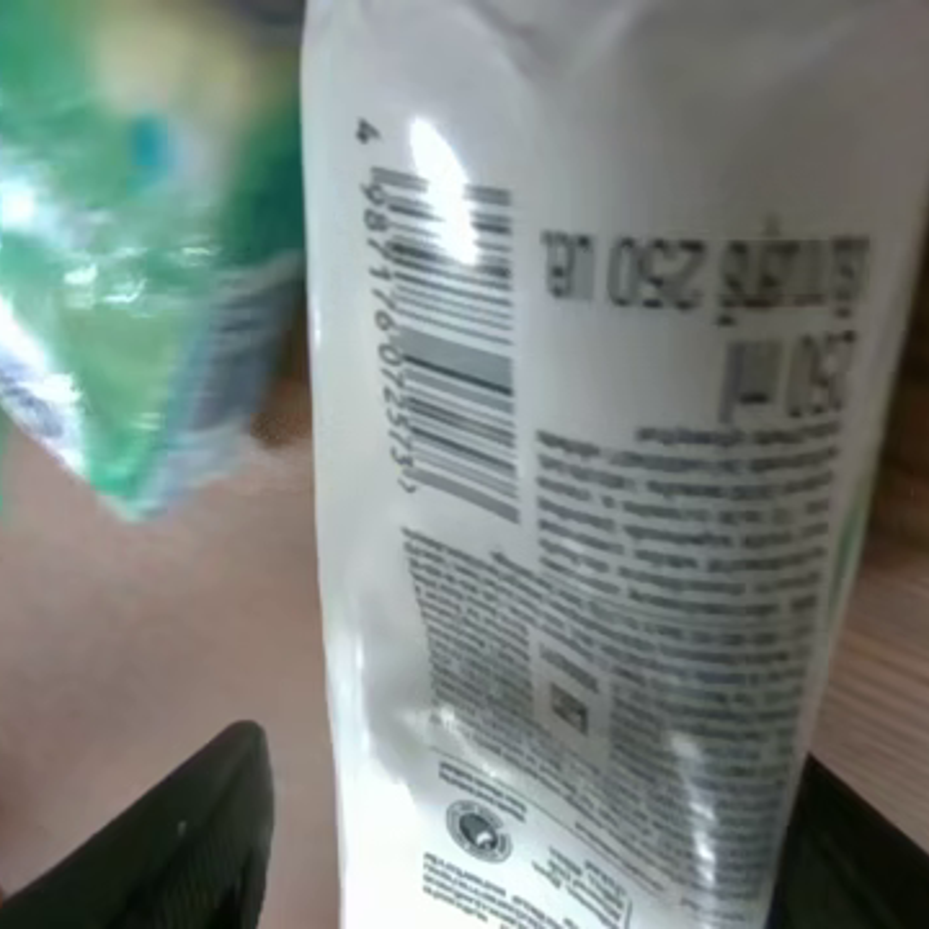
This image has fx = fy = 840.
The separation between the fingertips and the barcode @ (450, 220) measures 2.5 in.
